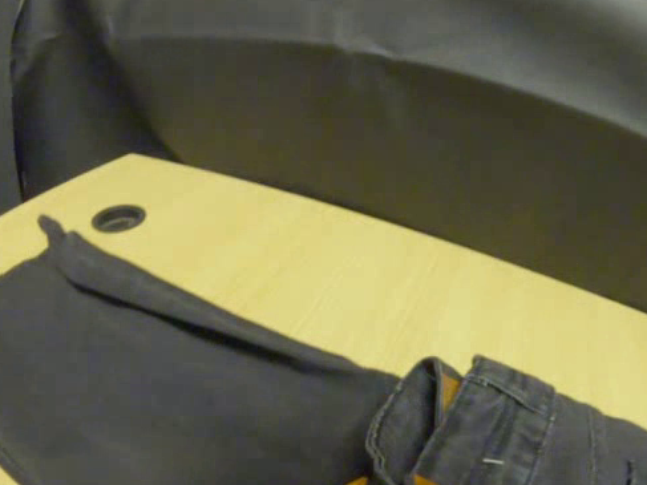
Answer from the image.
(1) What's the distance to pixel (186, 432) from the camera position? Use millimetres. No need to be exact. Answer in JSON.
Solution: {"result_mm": 177}
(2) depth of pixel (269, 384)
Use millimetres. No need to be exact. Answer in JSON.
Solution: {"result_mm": 212}
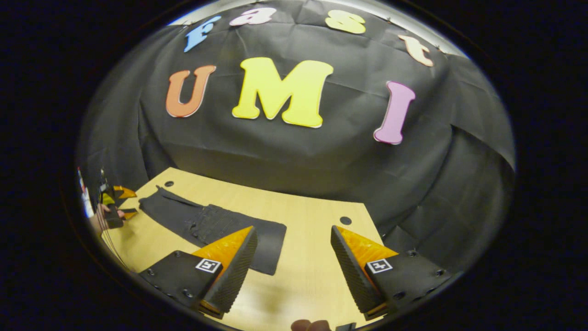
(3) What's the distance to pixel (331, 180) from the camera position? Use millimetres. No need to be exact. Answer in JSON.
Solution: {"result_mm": 655}
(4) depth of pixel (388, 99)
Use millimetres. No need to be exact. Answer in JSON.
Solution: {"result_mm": 441}
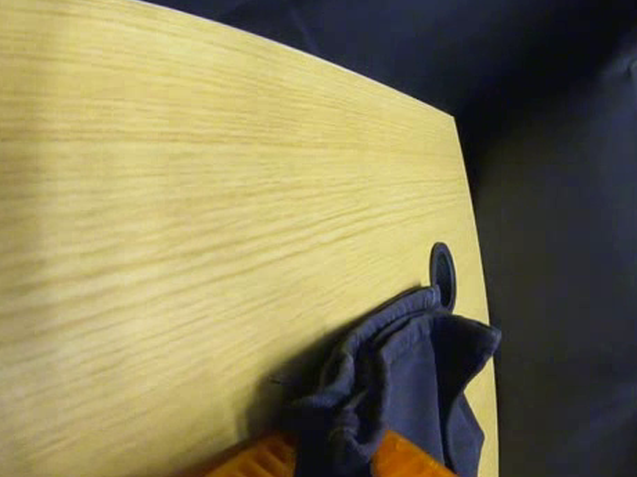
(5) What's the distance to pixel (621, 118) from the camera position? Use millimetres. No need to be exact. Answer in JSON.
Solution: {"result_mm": 315}
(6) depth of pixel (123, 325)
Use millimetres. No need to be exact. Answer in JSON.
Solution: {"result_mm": 95}
